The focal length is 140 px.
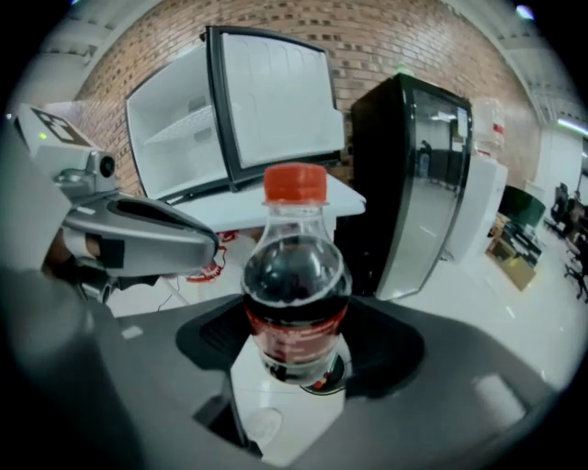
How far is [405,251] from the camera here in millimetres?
477

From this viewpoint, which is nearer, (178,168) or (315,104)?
(315,104)

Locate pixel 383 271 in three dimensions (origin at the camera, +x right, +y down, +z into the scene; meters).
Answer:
(0.380, 0.177, 0.526)

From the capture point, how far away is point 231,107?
0.235m

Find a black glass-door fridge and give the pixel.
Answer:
(413, 174)

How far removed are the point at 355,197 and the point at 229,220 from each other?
0.660 feet

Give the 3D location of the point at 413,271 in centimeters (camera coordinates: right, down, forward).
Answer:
(58.1, 20.1, 54.3)

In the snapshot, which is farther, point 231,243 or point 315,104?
point 231,243

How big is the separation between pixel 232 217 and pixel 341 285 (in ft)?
0.653

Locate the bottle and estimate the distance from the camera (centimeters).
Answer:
(296,294), 5.4 centimeters

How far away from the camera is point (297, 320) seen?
0.054m

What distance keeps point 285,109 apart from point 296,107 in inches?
1.57

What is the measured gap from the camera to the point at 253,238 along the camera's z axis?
0.841 metres

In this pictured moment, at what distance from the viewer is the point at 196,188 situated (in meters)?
0.366

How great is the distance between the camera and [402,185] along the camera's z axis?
13.81 inches

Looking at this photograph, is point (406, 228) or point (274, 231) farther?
point (406, 228)

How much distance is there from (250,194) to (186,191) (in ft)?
0.828

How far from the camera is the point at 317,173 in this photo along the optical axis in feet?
0.184

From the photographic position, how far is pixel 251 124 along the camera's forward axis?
277mm
